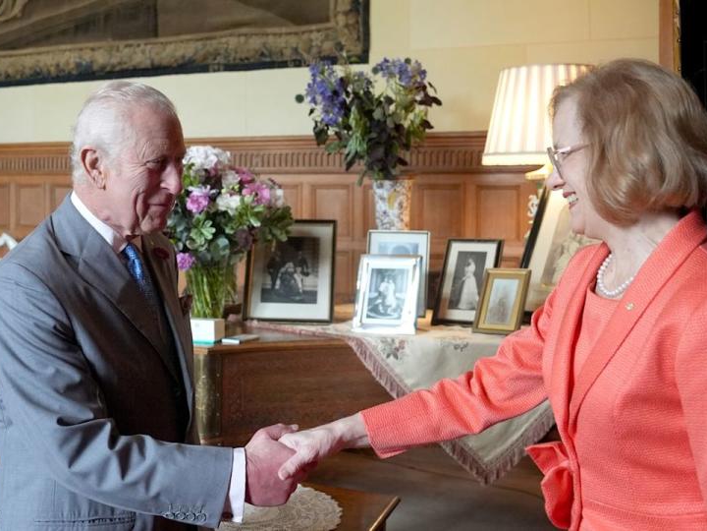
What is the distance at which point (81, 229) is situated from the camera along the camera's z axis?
1837mm

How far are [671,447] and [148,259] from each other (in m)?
1.17

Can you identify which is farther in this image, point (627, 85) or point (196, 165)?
point (196, 165)

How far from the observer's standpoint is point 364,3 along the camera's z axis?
16.3ft

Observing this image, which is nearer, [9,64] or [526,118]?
[526,118]

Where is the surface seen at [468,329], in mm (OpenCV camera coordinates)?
(458, 256, 3598)

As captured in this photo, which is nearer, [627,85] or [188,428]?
[627,85]

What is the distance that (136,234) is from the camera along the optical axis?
1.94m

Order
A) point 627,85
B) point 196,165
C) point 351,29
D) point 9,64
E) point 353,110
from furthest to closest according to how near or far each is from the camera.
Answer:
point 9,64 → point 351,29 → point 353,110 → point 196,165 → point 627,85

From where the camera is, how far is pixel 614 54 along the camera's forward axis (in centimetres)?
447

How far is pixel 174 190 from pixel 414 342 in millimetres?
1644

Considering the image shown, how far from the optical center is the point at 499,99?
391 centimetres

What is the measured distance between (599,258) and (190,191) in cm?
185

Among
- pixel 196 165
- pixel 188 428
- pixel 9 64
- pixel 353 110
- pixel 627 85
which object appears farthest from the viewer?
pixel 9 64

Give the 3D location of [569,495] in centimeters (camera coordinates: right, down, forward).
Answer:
(43, 46, 181)

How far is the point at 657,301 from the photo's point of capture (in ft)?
5.07

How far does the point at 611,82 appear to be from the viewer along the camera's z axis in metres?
1.63

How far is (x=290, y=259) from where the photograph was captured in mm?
3713

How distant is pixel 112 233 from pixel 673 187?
43.9 inches

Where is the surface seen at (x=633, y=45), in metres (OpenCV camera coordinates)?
(1.37, -1.07, 4.43)

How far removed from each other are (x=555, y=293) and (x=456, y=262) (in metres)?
1.86

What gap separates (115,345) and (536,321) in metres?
0.93

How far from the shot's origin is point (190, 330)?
81.0 inches
